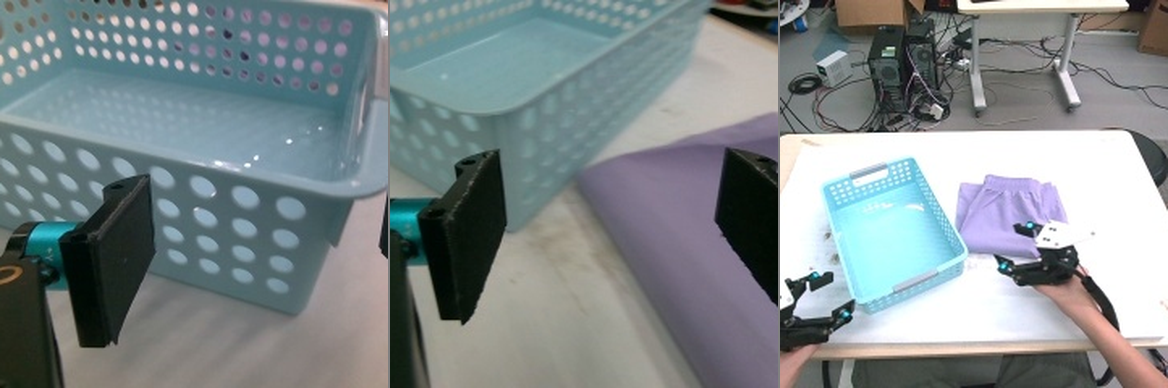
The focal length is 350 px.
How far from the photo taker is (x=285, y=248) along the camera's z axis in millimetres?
122

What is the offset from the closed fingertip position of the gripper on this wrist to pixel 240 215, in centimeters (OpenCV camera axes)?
(-0.8, 0.1, 0.8)

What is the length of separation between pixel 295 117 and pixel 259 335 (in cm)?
20.0

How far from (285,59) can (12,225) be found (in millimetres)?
238

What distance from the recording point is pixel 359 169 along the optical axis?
98 millimetres

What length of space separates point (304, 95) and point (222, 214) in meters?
0.22

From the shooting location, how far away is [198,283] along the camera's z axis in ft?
0.57

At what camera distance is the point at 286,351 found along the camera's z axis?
0.15 m

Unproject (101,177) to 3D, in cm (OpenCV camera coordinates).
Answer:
(-3.5, -0.7, 14.1)

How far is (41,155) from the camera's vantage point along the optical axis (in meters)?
0.16

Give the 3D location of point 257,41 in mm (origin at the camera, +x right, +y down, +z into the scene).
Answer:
(55, -130, 292)

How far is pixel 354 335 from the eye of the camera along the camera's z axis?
151mm

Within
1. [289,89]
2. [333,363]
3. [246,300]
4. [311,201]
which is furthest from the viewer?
[289,89]

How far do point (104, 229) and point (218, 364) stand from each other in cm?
10.2

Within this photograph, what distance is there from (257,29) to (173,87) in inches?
3.87

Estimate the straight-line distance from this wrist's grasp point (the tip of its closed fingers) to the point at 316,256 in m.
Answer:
0.04

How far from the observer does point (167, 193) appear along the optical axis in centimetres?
12.8

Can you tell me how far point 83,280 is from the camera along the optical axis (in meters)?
0.07

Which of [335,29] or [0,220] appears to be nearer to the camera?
[0,220]

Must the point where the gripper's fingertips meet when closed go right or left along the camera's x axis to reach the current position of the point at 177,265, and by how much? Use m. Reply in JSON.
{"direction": "left", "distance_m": 0.032}

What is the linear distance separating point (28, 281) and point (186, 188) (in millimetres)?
63

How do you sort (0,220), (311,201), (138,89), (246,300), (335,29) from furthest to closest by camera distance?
(138,89)
(335,29)
(0,220)
(246,300)
(311,201)

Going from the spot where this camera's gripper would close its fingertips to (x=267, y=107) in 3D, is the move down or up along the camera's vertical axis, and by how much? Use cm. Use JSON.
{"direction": "up", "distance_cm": 8.4}

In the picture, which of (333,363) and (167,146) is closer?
(333,363)

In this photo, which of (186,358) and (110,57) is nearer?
(186,358)

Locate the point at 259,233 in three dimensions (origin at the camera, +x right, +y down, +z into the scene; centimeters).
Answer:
(2.3, 1.4, 12.2)

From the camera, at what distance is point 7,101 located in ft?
1.10
